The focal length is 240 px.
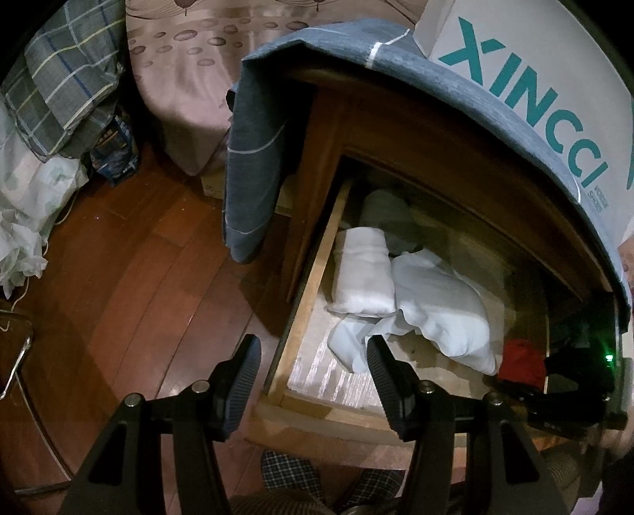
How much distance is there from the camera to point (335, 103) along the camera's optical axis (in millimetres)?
128

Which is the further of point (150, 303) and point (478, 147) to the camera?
point (150, 303)

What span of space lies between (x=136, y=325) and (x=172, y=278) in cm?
14.2

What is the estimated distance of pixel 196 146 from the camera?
1.420 ft

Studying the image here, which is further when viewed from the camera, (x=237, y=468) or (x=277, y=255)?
(x=277, y=255)

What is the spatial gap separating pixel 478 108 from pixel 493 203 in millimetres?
112

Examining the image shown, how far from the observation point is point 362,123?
0.451 feet

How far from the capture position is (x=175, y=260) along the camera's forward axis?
50.5 cm

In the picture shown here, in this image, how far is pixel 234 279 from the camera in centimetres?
51.5

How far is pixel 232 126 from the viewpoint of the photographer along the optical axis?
0.381ft

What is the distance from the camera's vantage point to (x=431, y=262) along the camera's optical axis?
0.265 m

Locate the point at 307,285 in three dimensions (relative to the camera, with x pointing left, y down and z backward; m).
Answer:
(0.004, 0.010, -0.191)

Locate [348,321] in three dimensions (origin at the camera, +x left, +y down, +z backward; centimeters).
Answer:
(-3.8, 5.2, -25.6)

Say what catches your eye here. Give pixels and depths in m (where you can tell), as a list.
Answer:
- red underwear (520, 363)
- bed (186, 79)
- blue-grey cloth (253, 158): 0.151 m

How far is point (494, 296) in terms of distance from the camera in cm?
30.8

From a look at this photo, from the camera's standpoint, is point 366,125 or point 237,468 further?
point 237,468

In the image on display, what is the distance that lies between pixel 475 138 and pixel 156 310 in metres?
0.583

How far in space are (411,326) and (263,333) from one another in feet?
1.078
